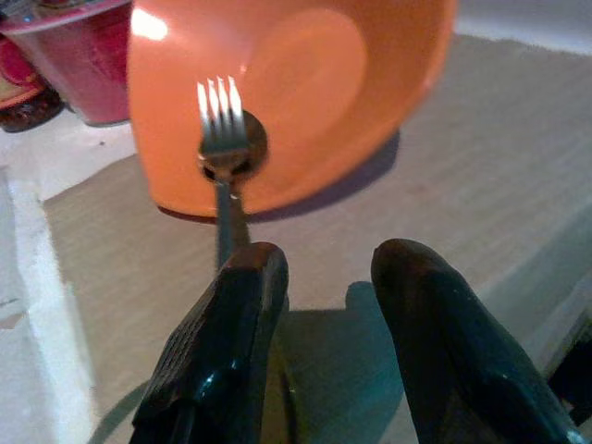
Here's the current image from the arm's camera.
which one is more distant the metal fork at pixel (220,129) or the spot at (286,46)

spot at (286,46)

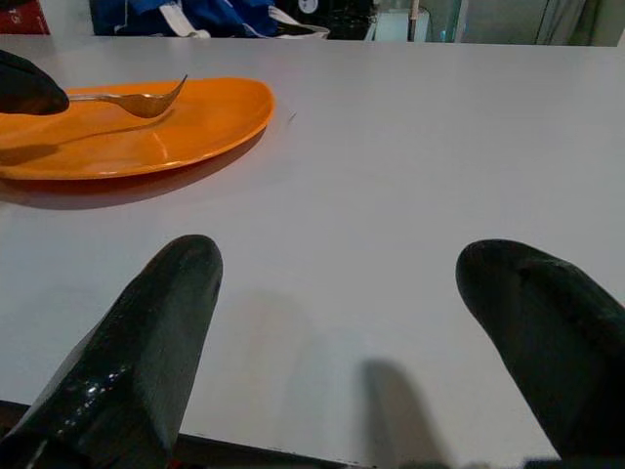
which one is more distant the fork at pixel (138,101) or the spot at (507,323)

fork at pixel (138,101)

